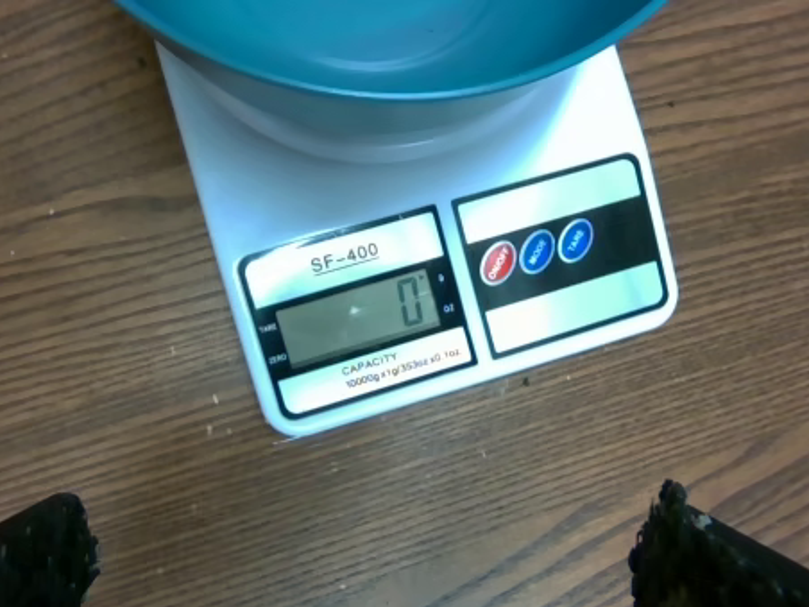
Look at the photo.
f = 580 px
Prompt: how far between the TARE button seen at (537, 253) and the display seen at (382, 312)
[cm]
Response: 5.8 centimetres.

Prompt: Measure the display for me, longest side. [cm]
Response: 5.1 centimetres.

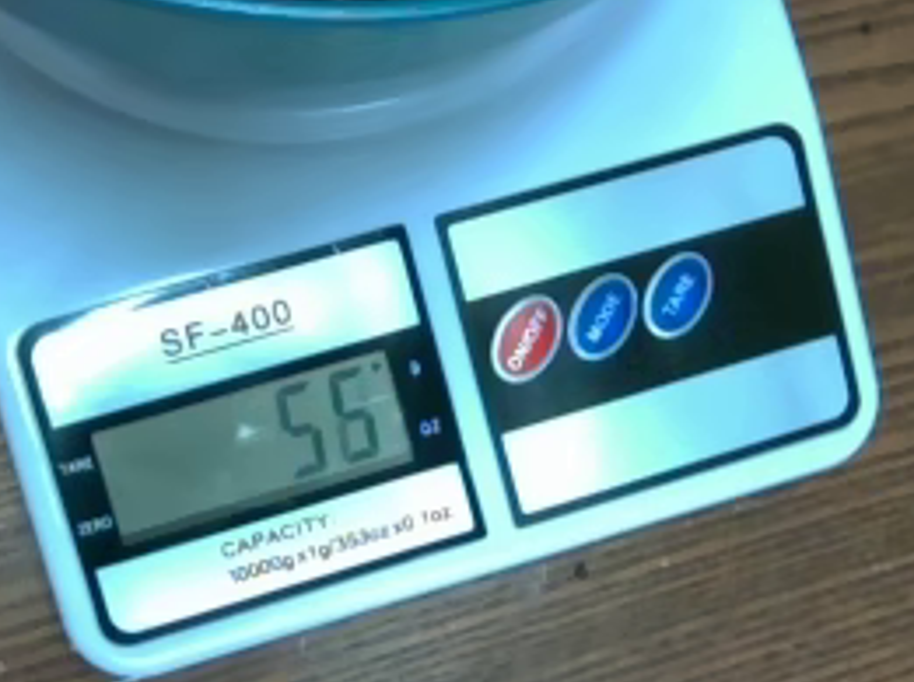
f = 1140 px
Prompt: how far between the display seen at (292, 435) and the white scale seen at (400, 354)
[cm]
Response: 2.3 centimetres.

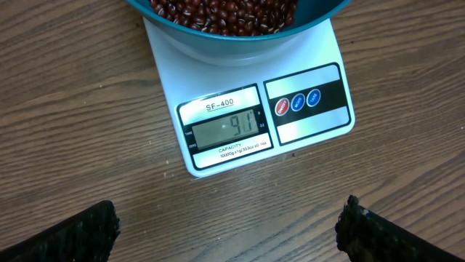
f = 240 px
Prompt: how far between the display seen at (233, 126) and the white scale seen at (259, 106)
[cm]
Response: 2.7 centimetres.

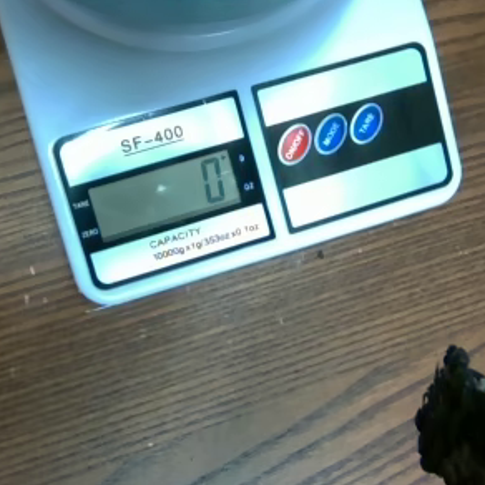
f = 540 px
Prompt: how far between the white scale seen at (235, 150) and the display seen at (186, 190)
[cm]
Response: 2.3 centimetres.

